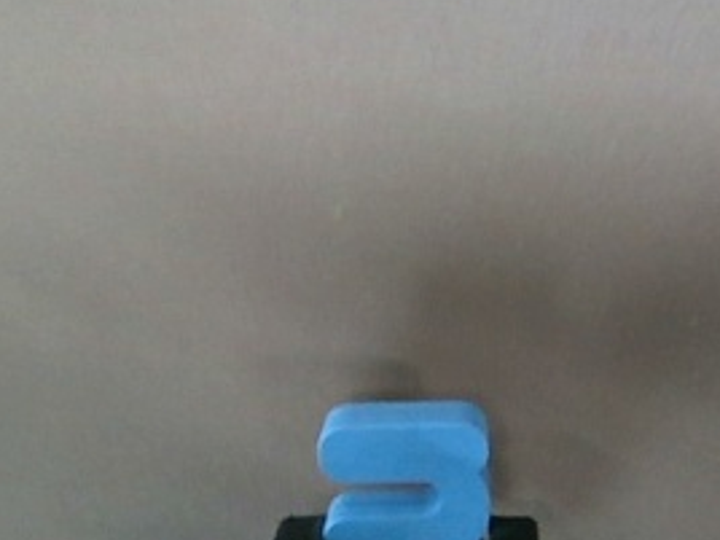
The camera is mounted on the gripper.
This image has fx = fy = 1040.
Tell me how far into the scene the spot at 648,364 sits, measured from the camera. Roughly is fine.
around 16 cm
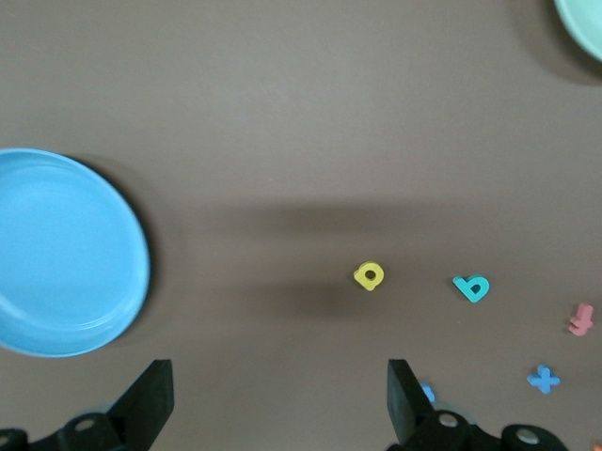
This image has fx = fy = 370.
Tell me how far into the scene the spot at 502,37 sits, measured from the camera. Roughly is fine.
around 31 cm
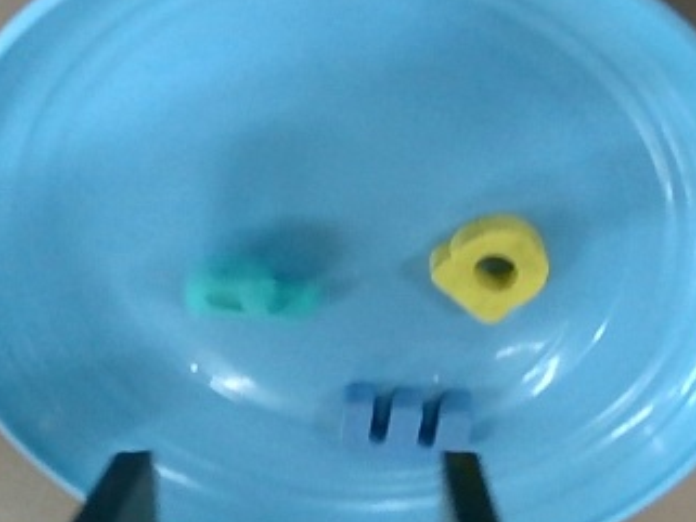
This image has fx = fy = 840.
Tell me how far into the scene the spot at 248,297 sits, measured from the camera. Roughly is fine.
around 21 cm
